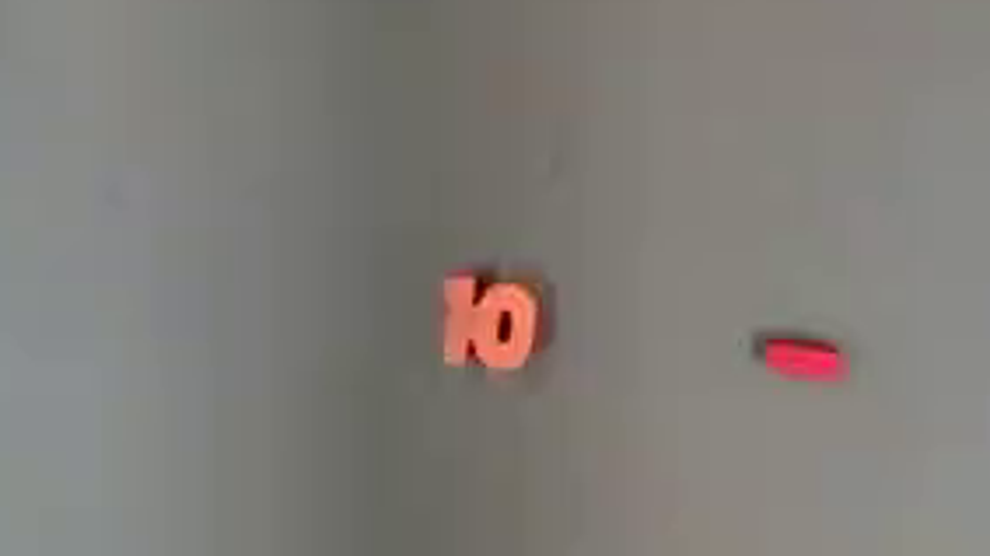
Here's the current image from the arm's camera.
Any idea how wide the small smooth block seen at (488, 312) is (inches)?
1.5
